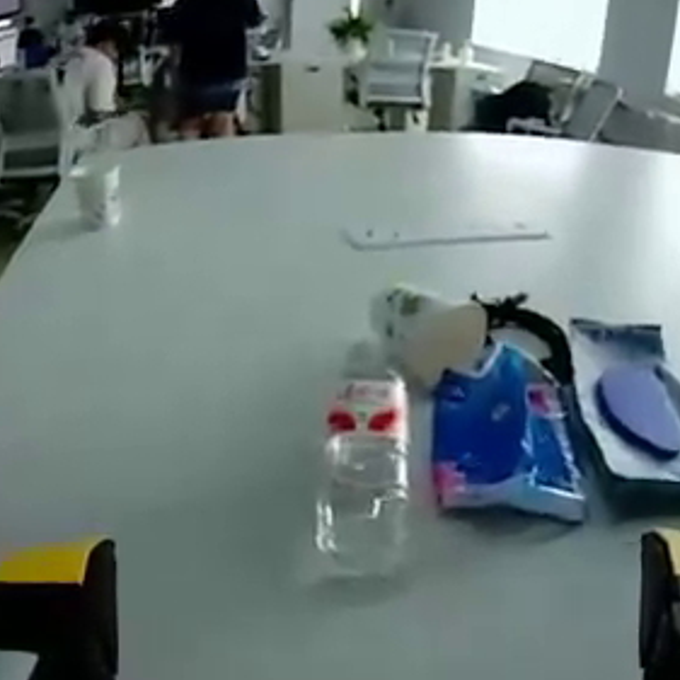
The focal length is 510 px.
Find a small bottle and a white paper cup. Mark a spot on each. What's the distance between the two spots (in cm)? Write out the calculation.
Small bottle: at (364, 502), depth ≈ 25.9 cm
White paper cup: at (95, 177), depth ≈ 59.2 cm
Difference across the image ≈ 45.6 cm
Depth difference = 59.2 - 25.9 = 33.3 cm
Straight-line distance = sqrt(difference across the image^2 + depth difference^2) = sqrt(45.6^2 + 33.3^2) = 56.5 cm
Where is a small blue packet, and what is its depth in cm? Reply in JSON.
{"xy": [502, 453], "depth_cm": 31.7}
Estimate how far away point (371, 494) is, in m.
0.260
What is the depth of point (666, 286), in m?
0.593
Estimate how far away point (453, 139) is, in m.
1.135
